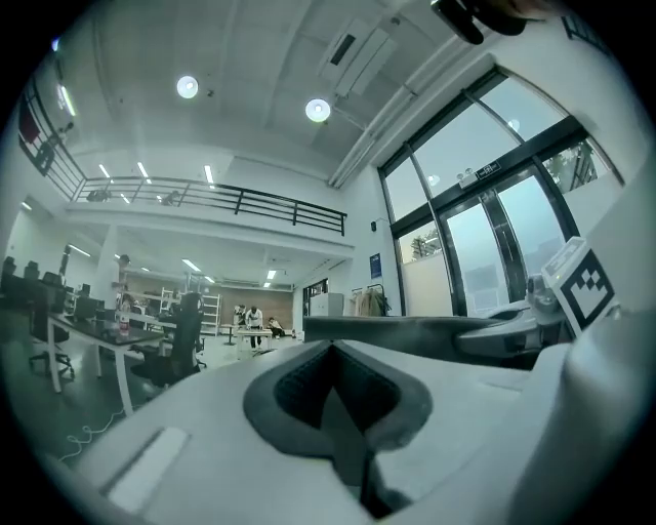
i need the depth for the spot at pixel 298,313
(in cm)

Approximately 653.2 cm.

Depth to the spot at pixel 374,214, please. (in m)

Around 2.981 m.

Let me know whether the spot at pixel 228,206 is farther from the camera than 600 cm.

no

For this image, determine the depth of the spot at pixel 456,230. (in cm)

About 177.0 cm from the camera.

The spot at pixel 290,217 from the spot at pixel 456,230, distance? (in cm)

That's roughly 312.2 cm.

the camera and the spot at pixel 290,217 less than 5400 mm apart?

yes

